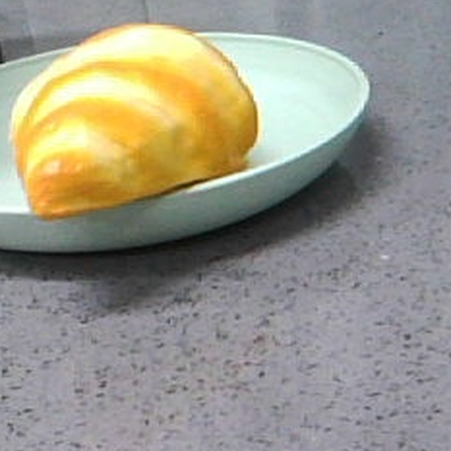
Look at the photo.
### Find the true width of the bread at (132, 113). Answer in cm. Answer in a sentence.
The estimated width of the bread at (132, 113) is 7.8 centimetres.

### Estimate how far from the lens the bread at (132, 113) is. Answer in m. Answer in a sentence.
The bread at (132, 113) lies at roughly 0.282 metres from the camera.

